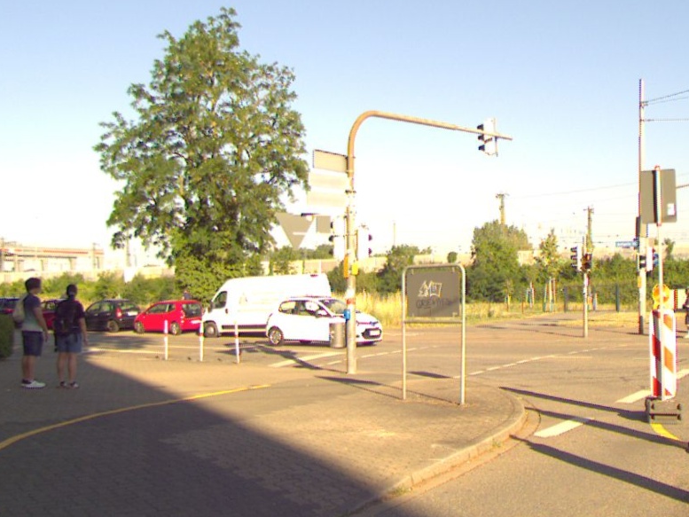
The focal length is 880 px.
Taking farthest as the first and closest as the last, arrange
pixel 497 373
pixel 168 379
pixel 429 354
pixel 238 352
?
pixel 238 352, pixel 429 354, pixel 497 373, pixel 168 379

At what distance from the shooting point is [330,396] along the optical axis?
1206 cm

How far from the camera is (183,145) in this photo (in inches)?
1746

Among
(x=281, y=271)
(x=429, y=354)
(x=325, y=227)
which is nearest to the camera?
(x=325, y=227)

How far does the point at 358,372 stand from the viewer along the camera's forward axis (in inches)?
682

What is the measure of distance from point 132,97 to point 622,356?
32949mm

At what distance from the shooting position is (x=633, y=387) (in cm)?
1345

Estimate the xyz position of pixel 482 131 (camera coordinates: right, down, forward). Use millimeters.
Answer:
(3637, -3198, 22986)

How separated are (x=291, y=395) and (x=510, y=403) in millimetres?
3109

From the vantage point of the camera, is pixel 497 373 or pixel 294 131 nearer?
pixel 497 373

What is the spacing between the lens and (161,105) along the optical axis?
45167 millimetres

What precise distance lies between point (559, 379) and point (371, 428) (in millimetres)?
6877

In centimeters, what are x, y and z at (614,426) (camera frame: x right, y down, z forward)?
(303, 182, 969)

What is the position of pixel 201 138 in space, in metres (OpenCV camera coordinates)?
(-7.00, -5.70, 44.23)

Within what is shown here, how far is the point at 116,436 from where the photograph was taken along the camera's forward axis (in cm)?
890

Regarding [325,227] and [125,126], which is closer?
[325,227]

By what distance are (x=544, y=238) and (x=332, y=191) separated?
1741 inches

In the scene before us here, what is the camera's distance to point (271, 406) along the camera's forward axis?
437 inches

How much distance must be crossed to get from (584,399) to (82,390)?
7.33 meters

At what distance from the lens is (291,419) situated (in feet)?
32.5

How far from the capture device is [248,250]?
49187mm

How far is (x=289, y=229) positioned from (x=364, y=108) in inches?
116

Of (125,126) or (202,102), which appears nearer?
(202,102)
